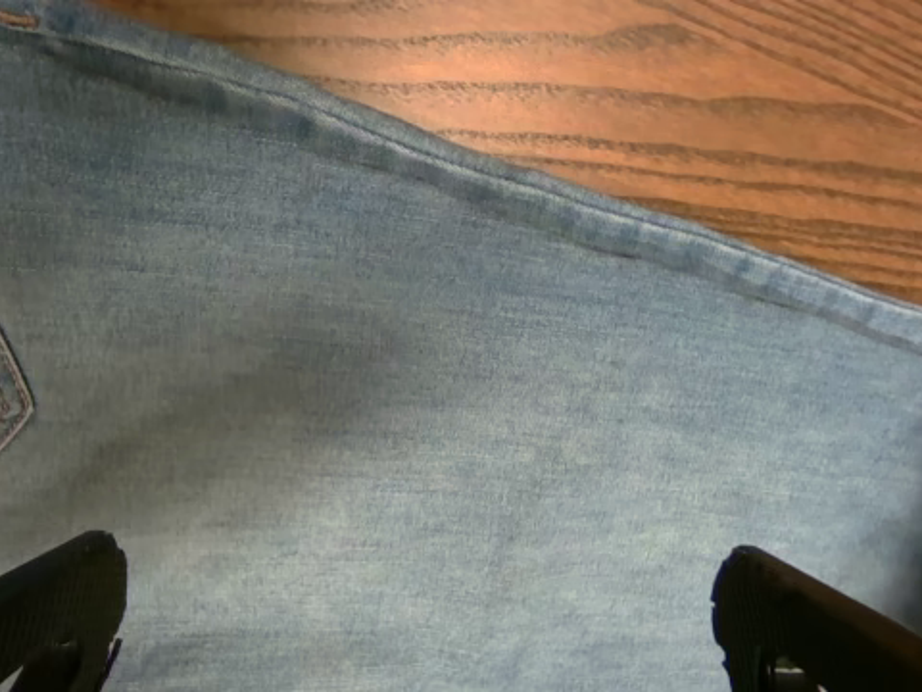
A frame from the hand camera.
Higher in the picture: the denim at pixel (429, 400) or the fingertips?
The denim at pixel (429, 400).
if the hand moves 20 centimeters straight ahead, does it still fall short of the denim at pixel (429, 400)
No.
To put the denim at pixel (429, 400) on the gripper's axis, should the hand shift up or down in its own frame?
Down.
